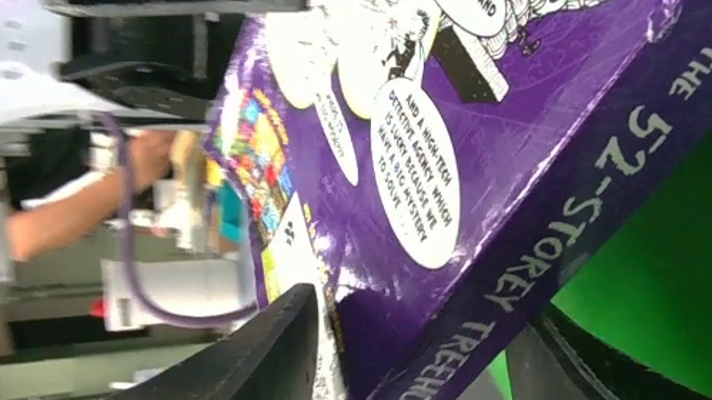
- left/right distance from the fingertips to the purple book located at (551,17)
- Approximately 2.3 centimeters to the right.
